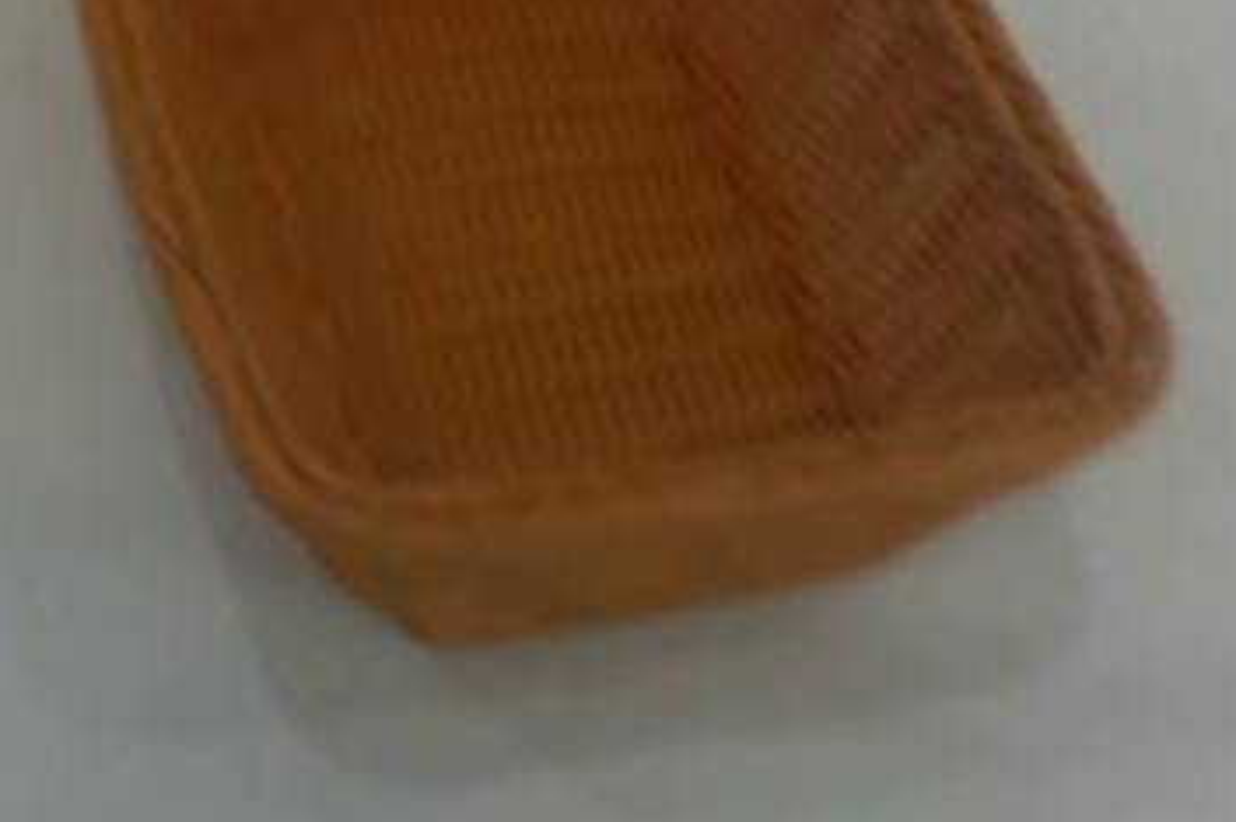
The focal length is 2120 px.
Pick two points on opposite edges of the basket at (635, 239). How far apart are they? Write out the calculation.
Real span ≈ 19.9 cm
Edge pixels: (143, 234), (1013, 49)
Apparent span = √((1013 - 143)² + (234 - 49)²) = 889 px
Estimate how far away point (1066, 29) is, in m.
0.628
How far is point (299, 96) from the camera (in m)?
0.592
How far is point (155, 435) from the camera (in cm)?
53.9
